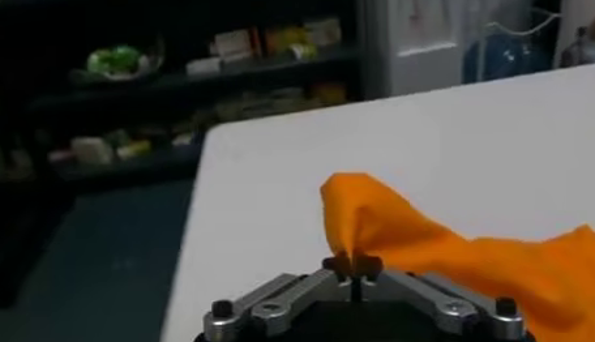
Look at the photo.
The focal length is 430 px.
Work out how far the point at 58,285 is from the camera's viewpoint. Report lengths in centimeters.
about 161.6 centimeters
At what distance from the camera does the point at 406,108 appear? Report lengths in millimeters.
about 597 millimeters
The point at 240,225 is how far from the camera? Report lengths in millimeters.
about 457 millimeters
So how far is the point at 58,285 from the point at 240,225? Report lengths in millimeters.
about 1453 millimeters
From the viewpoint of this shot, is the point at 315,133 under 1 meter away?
yep
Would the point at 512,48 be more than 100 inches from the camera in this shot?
nope
